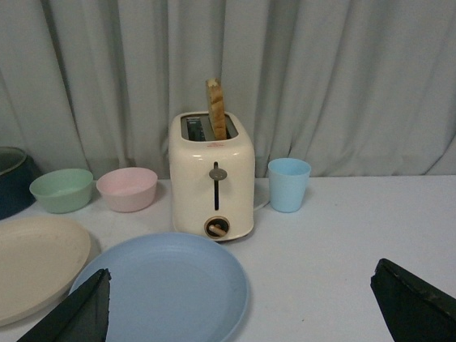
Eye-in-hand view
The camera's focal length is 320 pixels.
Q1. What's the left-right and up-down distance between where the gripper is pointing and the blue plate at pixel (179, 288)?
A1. 4.0 centimeters left and 25.5 centimeters down

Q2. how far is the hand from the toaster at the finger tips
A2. 34.8 centimeters

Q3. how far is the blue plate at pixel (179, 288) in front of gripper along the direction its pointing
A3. 24.2 centimeters

